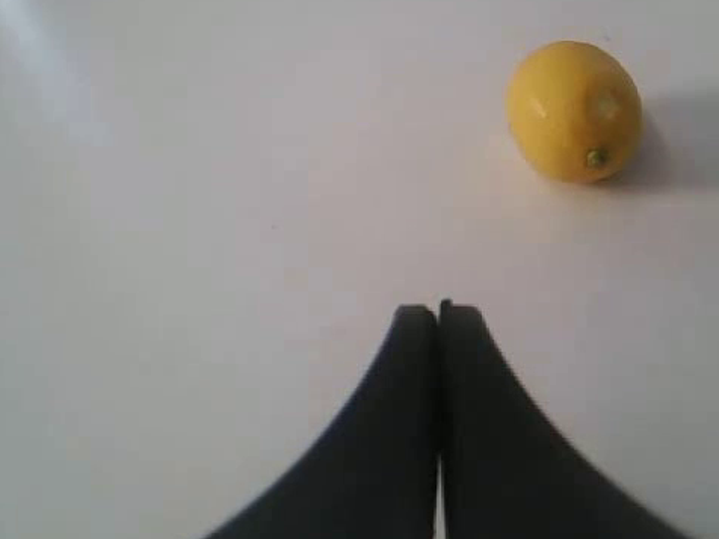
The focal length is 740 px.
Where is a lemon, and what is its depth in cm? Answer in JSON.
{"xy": [576, 110], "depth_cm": 28.2}
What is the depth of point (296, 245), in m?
0.31
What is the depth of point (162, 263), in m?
0.31
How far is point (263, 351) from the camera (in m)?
0.27
